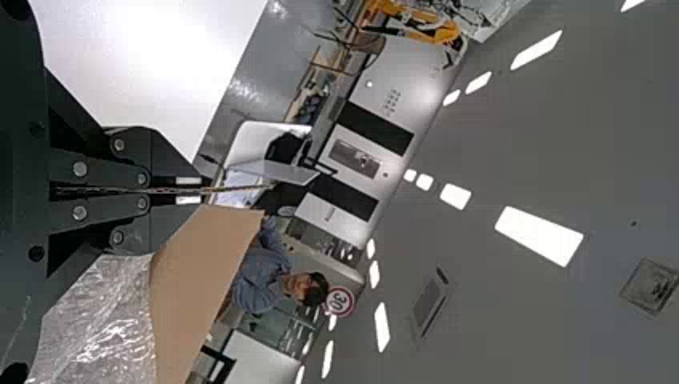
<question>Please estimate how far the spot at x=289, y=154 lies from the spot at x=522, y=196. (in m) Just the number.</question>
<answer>2.77</answer>
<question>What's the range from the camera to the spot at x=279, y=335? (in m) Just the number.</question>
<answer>10.11</answer>
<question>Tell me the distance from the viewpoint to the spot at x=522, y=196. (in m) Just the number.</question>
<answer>3.40</answer>
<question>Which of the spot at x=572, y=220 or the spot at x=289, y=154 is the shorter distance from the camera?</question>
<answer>spot at x=289, y=154</answer>
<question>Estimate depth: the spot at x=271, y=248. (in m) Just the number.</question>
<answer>2.01</answer>
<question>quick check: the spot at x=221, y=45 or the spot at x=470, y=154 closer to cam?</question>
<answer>spot at x=221, y=45</answer>
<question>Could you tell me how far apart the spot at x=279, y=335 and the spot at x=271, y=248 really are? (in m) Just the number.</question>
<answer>9.10</answer>
